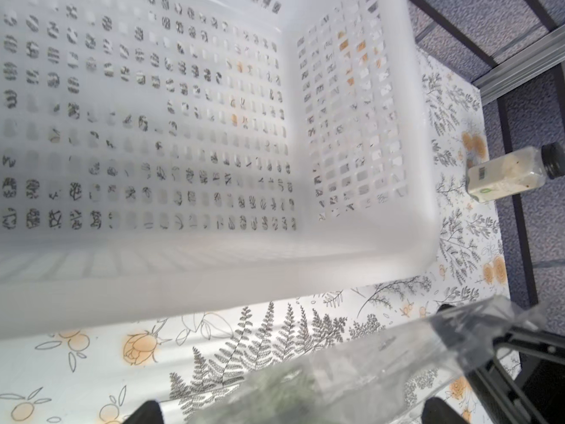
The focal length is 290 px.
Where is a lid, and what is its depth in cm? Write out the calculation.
Position in the image: (554, 161)
Edges: (549, 144), (558, 176)
Size in pixels = √((558 - 549)² + (176 - 144)²) = 33 px
Actual size ≈ 4.0 cm
Depth = focal length × actual size / size in pixels = 290 × 4.0 / 33 = 35.2 cm
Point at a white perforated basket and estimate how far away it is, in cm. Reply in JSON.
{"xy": [137, 155], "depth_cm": 19.2}
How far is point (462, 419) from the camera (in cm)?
8.0
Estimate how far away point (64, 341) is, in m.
0.16
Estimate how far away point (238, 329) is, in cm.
21.6
